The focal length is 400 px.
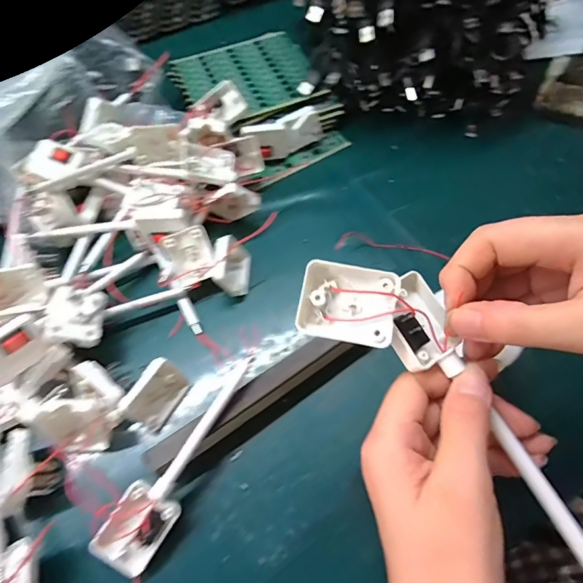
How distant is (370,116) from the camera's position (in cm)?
49.2

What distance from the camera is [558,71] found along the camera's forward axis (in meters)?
0.517

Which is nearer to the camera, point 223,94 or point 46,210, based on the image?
point 46,210

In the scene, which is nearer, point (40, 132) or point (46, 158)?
point (46, 158)

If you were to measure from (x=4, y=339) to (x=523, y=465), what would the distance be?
35.0cm

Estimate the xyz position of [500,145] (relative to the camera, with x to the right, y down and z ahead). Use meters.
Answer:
(0.247, -0.172, 0.473)

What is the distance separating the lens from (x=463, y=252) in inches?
7.76

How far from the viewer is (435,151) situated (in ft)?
1.541

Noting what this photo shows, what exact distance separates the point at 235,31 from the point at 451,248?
1.671 feet

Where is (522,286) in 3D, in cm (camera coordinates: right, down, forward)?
(12.7, -0.3, 22.0)

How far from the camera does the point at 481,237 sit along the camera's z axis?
0.193 metres

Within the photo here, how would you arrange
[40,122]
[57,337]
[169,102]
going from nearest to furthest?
[57,337] < [40,122] < [169,102]

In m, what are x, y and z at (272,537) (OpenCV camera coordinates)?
(-0.013, 0.168, 0.274)

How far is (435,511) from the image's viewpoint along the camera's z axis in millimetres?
164

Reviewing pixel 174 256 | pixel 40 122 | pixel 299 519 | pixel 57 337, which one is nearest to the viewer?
pixel 299 519

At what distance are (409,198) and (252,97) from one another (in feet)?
0.721

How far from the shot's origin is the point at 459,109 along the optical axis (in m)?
0.476

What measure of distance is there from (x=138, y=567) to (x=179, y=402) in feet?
0.366

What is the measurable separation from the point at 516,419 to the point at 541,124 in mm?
434

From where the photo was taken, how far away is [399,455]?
0.599ft

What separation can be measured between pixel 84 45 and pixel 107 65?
2.8 cm

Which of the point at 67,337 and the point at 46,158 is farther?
the point at 46,158

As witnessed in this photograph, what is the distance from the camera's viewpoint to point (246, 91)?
47.9 cm
